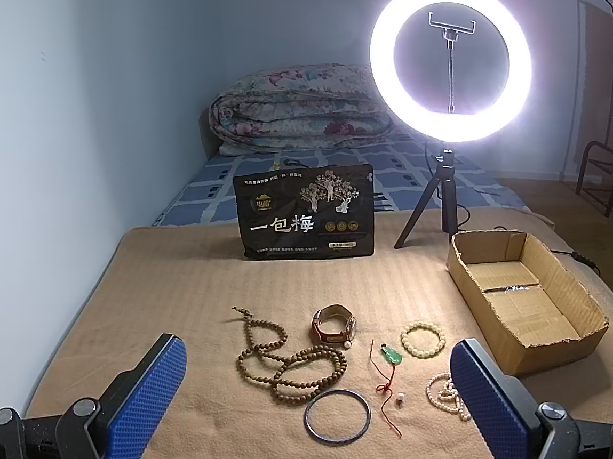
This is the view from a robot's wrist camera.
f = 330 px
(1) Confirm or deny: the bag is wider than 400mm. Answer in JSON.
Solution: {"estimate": false}
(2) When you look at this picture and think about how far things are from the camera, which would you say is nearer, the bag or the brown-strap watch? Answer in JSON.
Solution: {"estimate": "brown-strap watch"}
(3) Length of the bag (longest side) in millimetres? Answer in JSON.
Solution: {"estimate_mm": 234}
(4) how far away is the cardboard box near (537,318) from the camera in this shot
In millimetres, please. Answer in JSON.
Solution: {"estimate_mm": 405}
